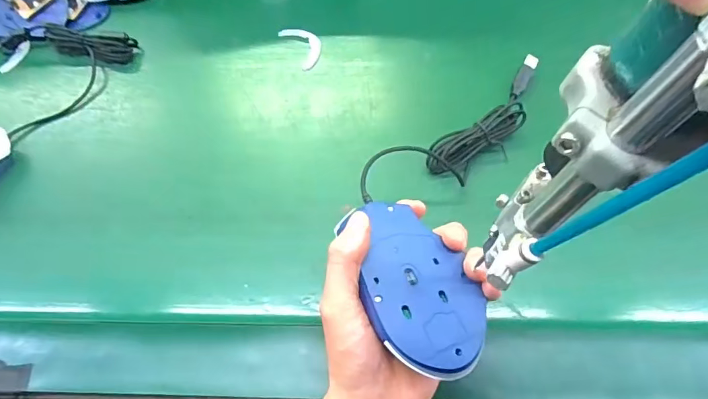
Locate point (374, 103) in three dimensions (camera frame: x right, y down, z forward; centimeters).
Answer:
(2.1, -9.7, 45.1)

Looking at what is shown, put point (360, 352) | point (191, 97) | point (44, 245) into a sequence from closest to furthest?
1. point (360, 352)
2. point (44, 245)
3. point (191, 97)

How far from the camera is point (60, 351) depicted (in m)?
0.327

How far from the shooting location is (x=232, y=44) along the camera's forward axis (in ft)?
1.709

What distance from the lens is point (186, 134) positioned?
43.9 cm

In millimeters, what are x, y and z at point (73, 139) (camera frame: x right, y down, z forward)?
(-283, -60, 442)

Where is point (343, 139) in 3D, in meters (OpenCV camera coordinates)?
(-0.011, -0.058, 0.432)

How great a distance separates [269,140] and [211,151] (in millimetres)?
58

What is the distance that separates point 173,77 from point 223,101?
72mm

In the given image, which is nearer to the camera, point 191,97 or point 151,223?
point 151,223

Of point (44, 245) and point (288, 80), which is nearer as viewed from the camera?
point (44, 245)

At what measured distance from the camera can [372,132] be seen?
434 millimetres

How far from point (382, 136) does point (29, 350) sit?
34.2 cm

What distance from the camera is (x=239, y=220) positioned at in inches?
15.69

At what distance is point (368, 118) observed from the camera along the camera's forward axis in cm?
44.3

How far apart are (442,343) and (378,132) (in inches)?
9.20

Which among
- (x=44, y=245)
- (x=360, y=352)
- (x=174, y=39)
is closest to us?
(x=360, y=352)

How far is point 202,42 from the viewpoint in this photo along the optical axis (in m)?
0.520

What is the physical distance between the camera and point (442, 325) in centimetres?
25.9

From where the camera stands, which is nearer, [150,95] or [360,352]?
[360,352]

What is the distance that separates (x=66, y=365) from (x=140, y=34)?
380 mm

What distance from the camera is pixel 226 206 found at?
408 millimetres

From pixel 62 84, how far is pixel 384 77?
0.355 m
